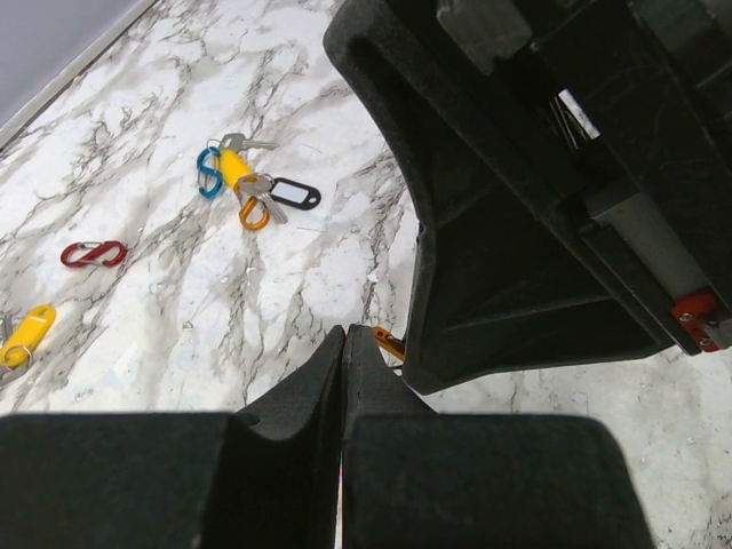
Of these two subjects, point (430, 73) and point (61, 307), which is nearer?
point (430, 73)

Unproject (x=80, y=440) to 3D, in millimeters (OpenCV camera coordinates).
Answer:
(-21, 12, 32)

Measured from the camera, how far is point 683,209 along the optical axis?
0.227 feet

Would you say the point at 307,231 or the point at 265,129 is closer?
the point at 307,231

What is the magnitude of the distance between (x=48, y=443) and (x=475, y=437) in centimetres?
3.1

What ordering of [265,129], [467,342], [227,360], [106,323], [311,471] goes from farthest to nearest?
[265,129]
[106,323]
[227,360]
[467,342]
[311,471]

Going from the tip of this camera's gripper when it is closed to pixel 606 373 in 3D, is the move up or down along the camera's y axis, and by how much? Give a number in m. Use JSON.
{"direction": "down", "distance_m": 0.037}

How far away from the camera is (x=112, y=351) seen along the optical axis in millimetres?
309

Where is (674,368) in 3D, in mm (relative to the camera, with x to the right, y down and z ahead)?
(179, 52, 261)

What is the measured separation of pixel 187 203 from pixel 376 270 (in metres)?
0.173

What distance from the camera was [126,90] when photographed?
450 millimetres

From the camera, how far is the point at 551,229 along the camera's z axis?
81mm

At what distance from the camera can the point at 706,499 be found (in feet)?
0.750

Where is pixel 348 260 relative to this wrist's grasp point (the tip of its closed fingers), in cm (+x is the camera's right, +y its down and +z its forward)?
(-0.9, -3.3, 17.3)

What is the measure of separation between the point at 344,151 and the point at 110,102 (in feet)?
0.847

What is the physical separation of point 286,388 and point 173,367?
239 mm

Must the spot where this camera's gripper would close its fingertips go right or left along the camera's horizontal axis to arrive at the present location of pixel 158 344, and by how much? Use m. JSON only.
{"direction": "left", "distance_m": 0.139}

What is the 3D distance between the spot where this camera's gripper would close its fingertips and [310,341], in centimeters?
15.2

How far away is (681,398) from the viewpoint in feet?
0.829

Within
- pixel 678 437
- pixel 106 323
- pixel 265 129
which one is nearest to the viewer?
pixel 678 437

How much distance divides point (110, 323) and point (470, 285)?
0.972ft

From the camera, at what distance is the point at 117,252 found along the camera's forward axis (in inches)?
13.77

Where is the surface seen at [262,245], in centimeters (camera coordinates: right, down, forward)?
(-8.1, -2.7, 33.7)

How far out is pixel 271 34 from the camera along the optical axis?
46.6 cm

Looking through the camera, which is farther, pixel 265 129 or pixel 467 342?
pixel 265 129

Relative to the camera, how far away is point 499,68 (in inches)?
2.49

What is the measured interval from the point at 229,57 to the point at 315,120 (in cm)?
14.3
